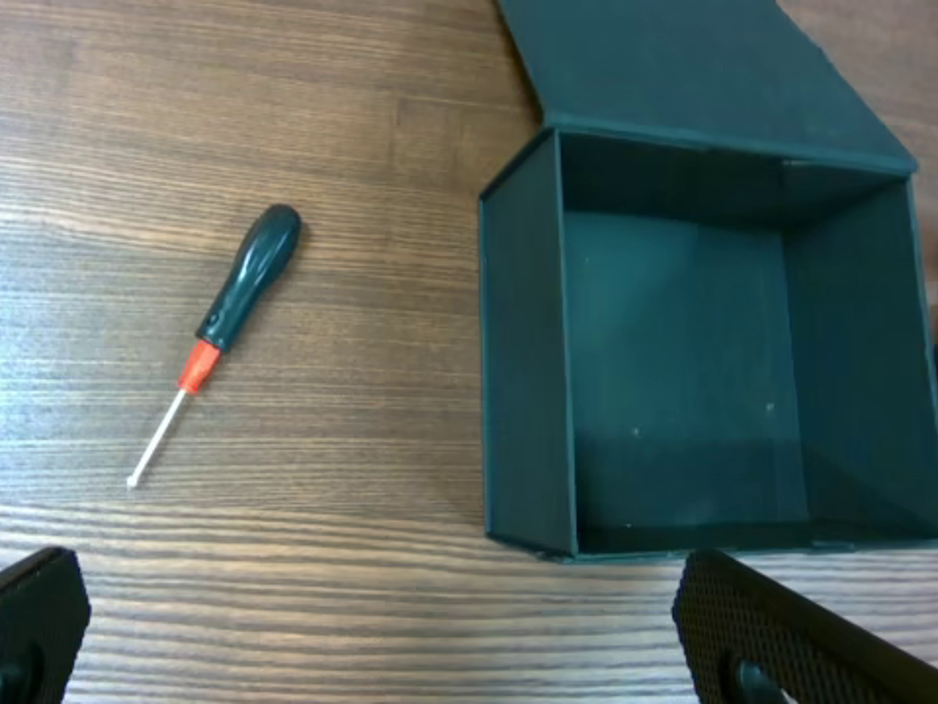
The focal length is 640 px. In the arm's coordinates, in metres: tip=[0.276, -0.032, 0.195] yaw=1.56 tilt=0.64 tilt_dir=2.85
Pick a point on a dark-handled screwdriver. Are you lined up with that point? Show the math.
Dark-handled screwdriver: at (270, 243)
Spot straight below the gripper: (289, 493)
Offset right in the picture ≈ -0.013 m
Offset up in the picture ≈ 0.115 m
Picture right, in the arm's axes = (cos(yaw), sin(yaw)) = (cos(1.56), sin(1.56)) = (0.011, 1.000)
Picture up, in the arm's axes = (-sin(yaw), cos(yaw)) = (-1.000, 0.011)
Move = offset right × picture right + offset up × picture up = -0.013 × (0.011, 1.000) + 0.115 × (-1.000, 0.011) = (-0.115, -0.012) m
Target = tip + move = (0.276, -0.032) + (-0.115, -0.012) = (0.161, -0.044) m
Length of the move = √((-0.115)² + (-0.012)²) = 0.116 m
Lined up (within 0.02 m)? 0.116 ≥ 0.02, so no
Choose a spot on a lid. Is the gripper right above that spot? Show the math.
Lid: at (665, 69)
Spot straight below the gripper: (289, 493)
Offset right in the picture ≈ 0.173 m
Offset up in the picture ≈ 0.208 m
Picture right, in the arm's axes = (cos(yaw), sin(yaw)) = (cos(1.56), sin(1.56)) = (0.011, 1.000)
Picture up, in the arm's axes = (-sin(yaw), cos(yaw)) = (-1.000, 0.011)
Move = offset right × picture right + offset up × picture up = 0.173 × (0.011, 1.000) + 0.208 × (-1.000, 0.011) = (-0.206, 0.175) m
Target = tip + move = (0.276, -0.032) + (-0.206, 0.175) = (0.070, 0.143) m
Length of the move = √((-0.206)² + 0.175²) = 0.270 m
Lined up (within 0.02 m)? 0.270 ≥ 0.02, so no
